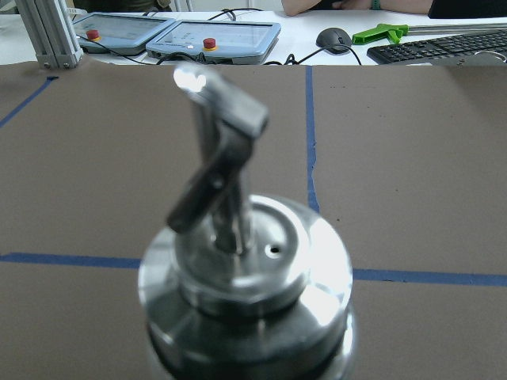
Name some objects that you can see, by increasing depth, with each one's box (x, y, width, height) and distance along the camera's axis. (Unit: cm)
- silver metal pump dispenser: [139, 63, 217, 317], 13.1 cm
- black keyboard: [368, 30, 139, 34], 86.2 cm
- black computer mouse: [316, 28, 36, 26], 90.1 cm
- green plastic clamp: [353, 24, 56, 20], 92.9 cm

